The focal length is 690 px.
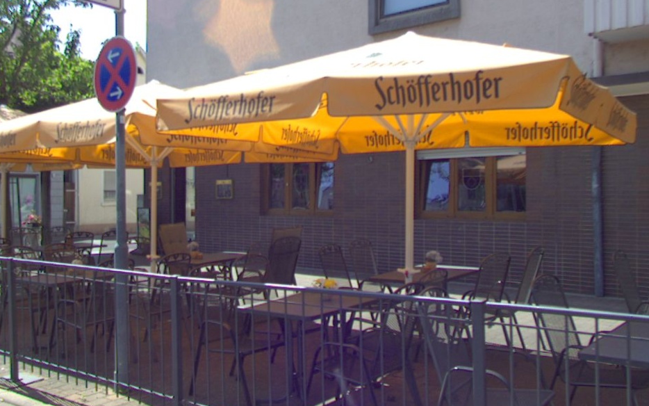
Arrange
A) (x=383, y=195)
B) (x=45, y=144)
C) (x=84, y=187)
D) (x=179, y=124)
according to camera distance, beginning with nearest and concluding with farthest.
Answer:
1. (x=179, y=124)
2. (x=45, y=144)
3. (x=383, y=195)
4. (x=84, y=187)

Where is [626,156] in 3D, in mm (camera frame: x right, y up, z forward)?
(4046, 630, 9966)

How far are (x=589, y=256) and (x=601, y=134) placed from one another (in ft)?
13.3

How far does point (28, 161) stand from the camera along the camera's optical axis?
7961mm

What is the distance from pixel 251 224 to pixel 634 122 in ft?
30.0

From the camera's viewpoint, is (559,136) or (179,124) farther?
(559,136)

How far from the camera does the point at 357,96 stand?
4.49 m

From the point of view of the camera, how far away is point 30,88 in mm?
11269

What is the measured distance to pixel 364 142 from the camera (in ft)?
25.5

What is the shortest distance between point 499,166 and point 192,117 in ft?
45.9

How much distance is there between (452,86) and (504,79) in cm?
29

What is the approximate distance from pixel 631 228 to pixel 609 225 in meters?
0.28

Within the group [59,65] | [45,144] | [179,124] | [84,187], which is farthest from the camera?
[84,187]

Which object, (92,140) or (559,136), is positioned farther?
(559,136)

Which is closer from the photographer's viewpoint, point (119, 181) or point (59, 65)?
point (59, 65)

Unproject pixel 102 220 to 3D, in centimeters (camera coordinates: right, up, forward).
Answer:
(-925, -68, 2799)

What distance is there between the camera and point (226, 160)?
9.01 metres

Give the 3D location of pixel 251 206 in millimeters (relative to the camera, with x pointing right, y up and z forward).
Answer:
(-1568, -53, 14600)

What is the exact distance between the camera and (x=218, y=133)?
19.7 ft

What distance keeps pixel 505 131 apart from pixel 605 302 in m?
3.77

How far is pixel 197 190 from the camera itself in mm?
15624

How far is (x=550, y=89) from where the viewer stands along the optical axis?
3959 millimetres

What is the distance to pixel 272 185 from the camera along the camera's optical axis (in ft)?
48.0
